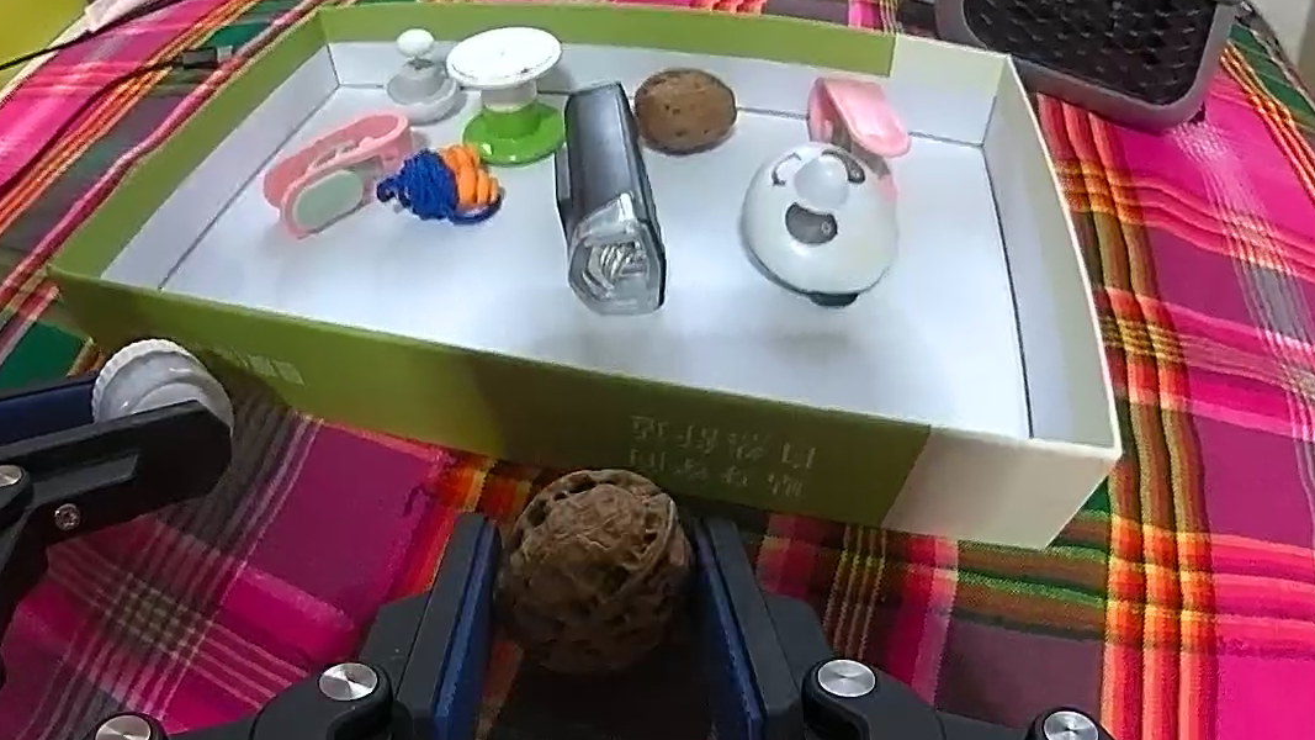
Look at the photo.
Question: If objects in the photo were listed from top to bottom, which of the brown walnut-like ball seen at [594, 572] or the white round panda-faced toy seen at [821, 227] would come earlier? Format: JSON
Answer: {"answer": "the white round panda-faced toy"}

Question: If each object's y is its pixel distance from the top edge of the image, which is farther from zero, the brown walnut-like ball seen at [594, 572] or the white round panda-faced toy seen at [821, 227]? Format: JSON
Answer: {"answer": "the brown walnut-like ball"}

